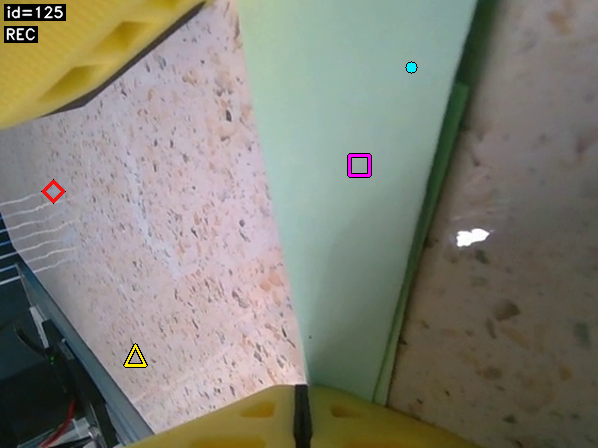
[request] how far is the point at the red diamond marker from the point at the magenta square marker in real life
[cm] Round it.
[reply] ~24 cm
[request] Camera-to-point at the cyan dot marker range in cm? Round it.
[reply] ~6 cm
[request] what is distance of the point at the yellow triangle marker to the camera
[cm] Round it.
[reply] ~23 cm
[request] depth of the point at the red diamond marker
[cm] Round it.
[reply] ~26 cm
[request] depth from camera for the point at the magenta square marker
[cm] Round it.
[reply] ~7 cm
